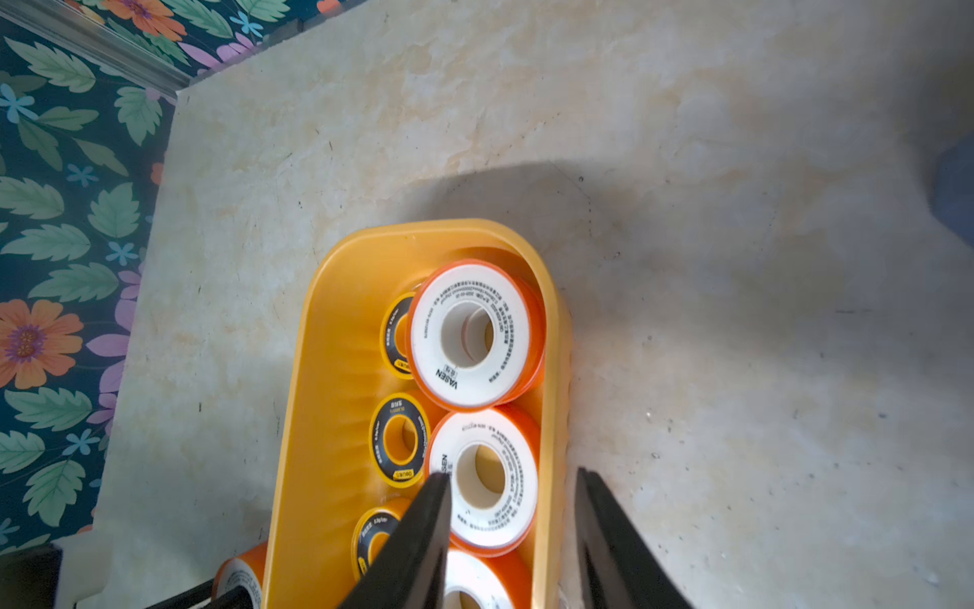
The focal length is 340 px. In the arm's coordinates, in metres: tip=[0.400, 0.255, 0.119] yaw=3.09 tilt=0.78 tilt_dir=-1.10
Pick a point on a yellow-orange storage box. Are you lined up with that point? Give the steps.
Yellow-orange storage box: at (316, 421)
Spot straight below the gripper: (547, 458)
Offset right in the picture ≈ -0.153 m
Offset up in the picture ≈ 0.000 m
Picture right, in the arm's axes = (cos(yaw), sin(yaw)) = (cos(3.09), sin(3.09)) = (-0.999, 0.052)
Picture up, in the arm's axes = (-sin(yaw), cos(yaw)) = (-0.052, -0.999)
Move = offset right × picture right + offset up × picture up = -0.153 × (-0.999, 0.052) + 0.000 × (-0.052, -0.999) = (0.153, -0.008) m
New position = tip + move = (0.400, 0.255) + (0.153, -0.008) = (0.553, 0.247) m
Distance to move = √(0.153² + (-0.008)²) = 0.153 m
Lined up (within 0.02 m)? 0.153 ≥ 0.02, so no
